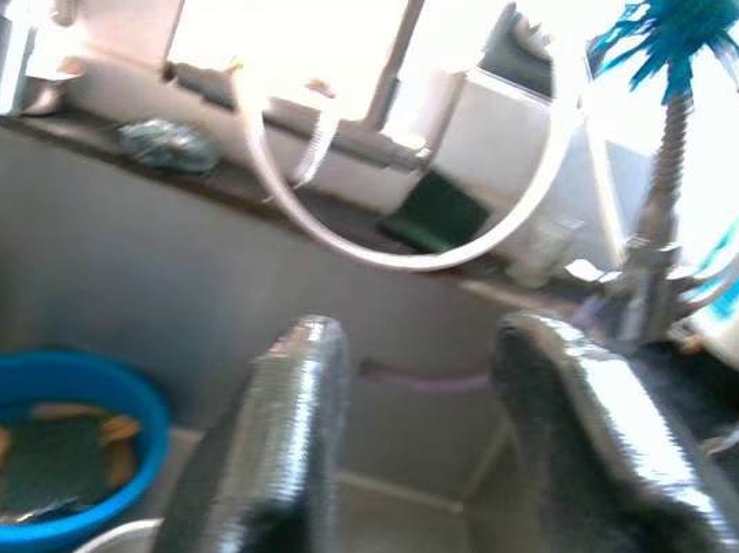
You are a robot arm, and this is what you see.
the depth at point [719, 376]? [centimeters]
36.5 cm.

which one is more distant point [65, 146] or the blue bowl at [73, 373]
The blue bowl at [73, 373].

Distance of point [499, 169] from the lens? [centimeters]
41.9 cm.

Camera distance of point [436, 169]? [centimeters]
42.7 cm.

